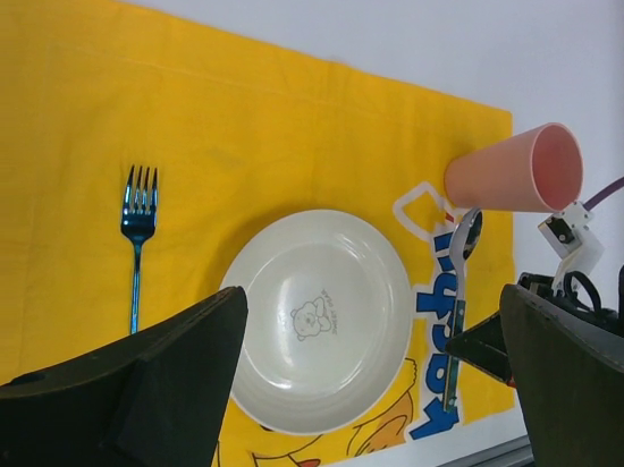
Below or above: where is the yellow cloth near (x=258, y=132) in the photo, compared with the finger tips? In the photo, the yellow cloth near (x=258, y=132) is above the finger tips.
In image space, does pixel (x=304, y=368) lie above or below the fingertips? Pixel (x=304, y=368) appears below the fingertips in the image.
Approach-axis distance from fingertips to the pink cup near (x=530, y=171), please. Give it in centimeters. About 22.7 centimeters.
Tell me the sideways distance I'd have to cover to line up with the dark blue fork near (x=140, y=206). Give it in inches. 7.0 inches to the left, approximately.
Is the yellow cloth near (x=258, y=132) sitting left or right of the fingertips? Left, no doubt.
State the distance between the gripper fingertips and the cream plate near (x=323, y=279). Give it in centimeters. 27.3 centimeters.
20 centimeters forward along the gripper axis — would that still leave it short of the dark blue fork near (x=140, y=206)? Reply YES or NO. NO
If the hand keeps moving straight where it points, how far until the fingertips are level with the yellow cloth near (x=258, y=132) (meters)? 0.242 meters forward.
